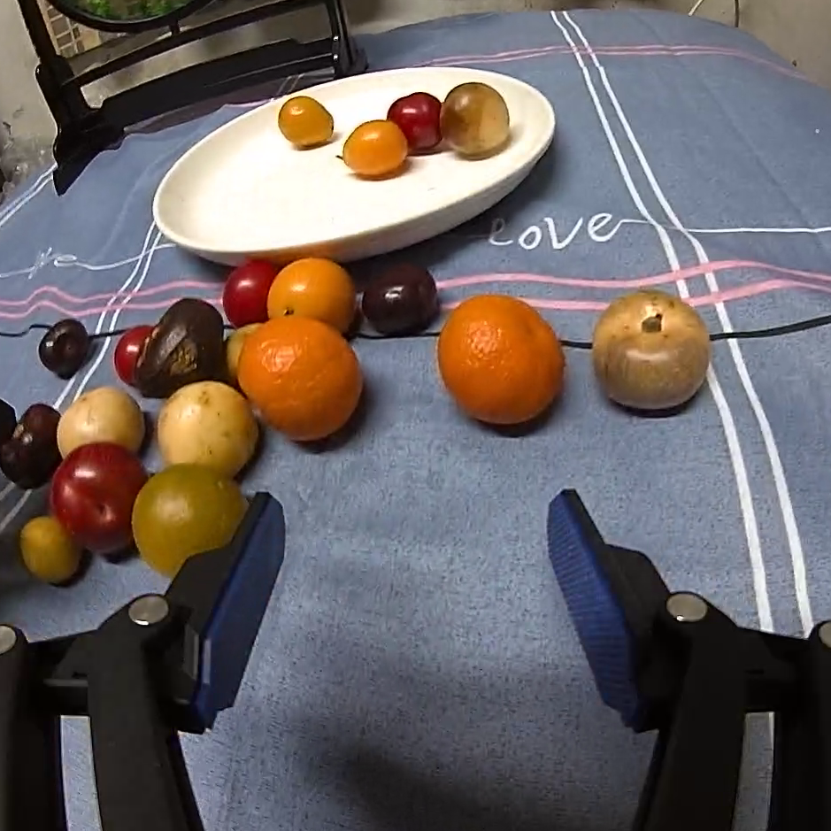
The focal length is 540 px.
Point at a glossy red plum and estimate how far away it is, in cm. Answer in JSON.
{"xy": [99, 495], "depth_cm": 16.0}
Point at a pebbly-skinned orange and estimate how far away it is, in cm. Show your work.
Position in the image: (298, 377)
Endpoints: (266, 323), (337, 432)
Span in the image = sqrt((337 - 266)^2 + (432 - 323)^2) = 130 px
True span ≈ 4.5 cm
Depth = focal length * true span / span in the image = 540 * 4.5 / 130 = 18.7 cm
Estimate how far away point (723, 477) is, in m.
0.151
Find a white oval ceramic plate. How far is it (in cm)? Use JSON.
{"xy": [248, 211], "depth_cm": 32.1}
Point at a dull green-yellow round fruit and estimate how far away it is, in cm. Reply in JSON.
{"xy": [188, 513], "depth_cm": 14.6}
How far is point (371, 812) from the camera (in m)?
0.104
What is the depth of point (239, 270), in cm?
23.7
